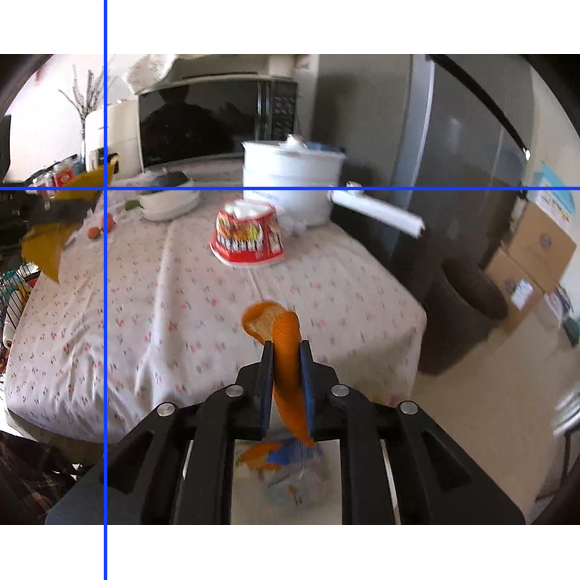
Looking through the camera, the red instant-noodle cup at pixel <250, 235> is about 33 centimeters away.
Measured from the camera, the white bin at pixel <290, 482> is 34 centimeters away.
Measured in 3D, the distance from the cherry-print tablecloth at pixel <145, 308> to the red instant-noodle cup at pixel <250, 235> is 20 centimeters.
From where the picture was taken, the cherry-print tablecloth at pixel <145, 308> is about 29 centimeters away.
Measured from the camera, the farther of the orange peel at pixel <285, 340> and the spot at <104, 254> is the spot at <104, 254>.
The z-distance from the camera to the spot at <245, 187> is 47 centimeters.
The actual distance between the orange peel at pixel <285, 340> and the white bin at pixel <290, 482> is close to 43 centimeters.
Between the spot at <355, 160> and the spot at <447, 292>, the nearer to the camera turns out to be the spot at <447, 292>.
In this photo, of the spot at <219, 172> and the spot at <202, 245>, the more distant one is the spot at <219, 172>.
